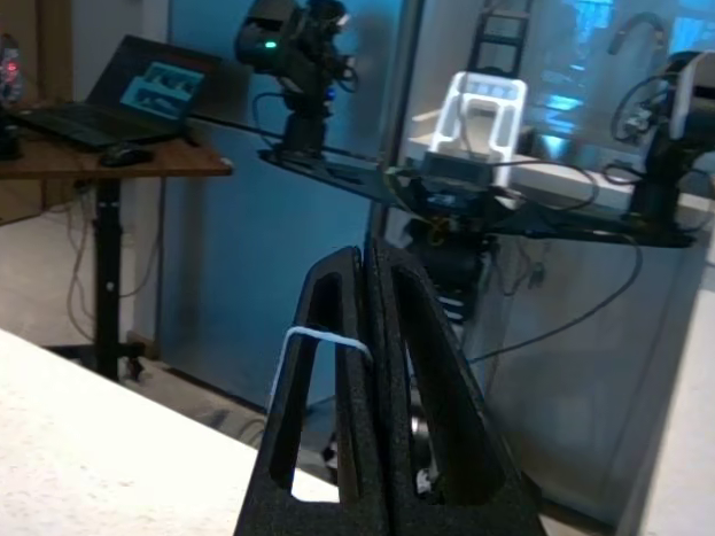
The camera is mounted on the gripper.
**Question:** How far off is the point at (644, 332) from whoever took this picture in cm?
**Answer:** 148 centimeters.

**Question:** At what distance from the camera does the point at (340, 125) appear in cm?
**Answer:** 166 centimeters.

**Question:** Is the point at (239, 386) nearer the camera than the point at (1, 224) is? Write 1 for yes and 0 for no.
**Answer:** 1

